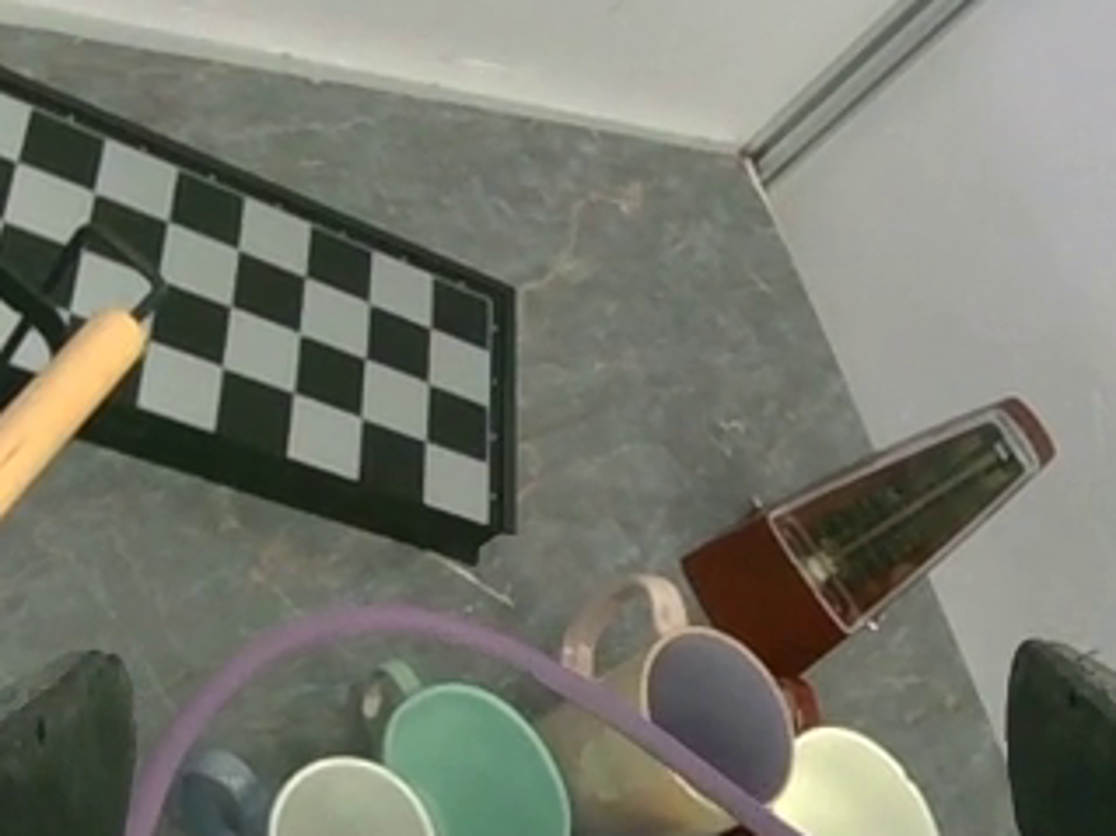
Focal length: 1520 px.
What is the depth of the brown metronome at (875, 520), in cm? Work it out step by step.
True size ~ 6.8 cm
Opposite edges: (843, 469), (911, 579)
Size in the image = sqrt((911 - 843)**2 + (579 - 469)**2) = 129 px
Distance = focal length * true size / size in the image = 1520 * 6.8 / 129 = 80.1 cm
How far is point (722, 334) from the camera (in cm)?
98.8
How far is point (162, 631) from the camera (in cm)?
64.8
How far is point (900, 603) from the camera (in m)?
0.968
